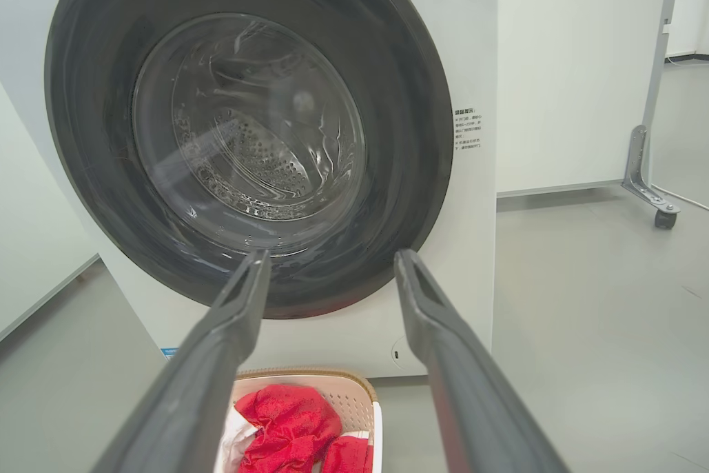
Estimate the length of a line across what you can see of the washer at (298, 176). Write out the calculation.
Real size ≈ 61.2 cm
Opposite edges: (55, 176), (493, 176)
Apparent size = 493 - 55 = 438 px
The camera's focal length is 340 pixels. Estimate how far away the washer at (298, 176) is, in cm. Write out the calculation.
Distance = focal length · real size / apparent size = 340 · 61.2 / 438 = 47.5 cm
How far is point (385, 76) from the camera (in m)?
0.378
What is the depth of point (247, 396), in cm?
52.9
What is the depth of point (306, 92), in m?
0.429
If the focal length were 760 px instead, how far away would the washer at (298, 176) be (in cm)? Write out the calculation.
Distance = focal length · real size / apparent size = 760 · 61.2 / 438 = 106.2 cm
